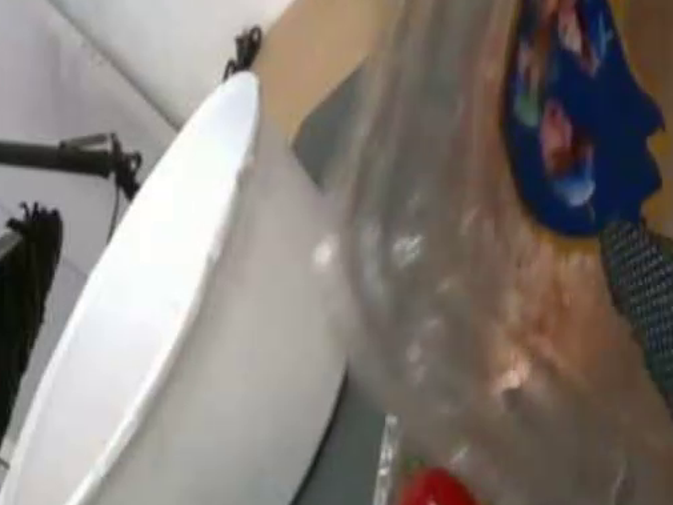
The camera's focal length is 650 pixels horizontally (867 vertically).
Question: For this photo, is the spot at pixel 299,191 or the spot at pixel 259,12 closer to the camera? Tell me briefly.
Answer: Closer: the spot at pixel 299,191

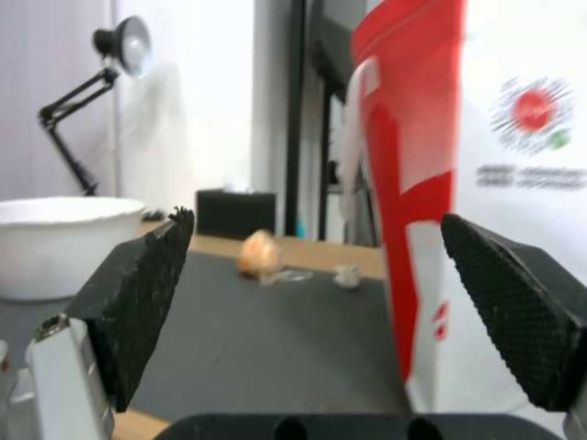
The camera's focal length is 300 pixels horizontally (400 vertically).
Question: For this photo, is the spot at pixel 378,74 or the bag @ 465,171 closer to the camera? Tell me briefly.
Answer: Closer: the bag @ 465,171

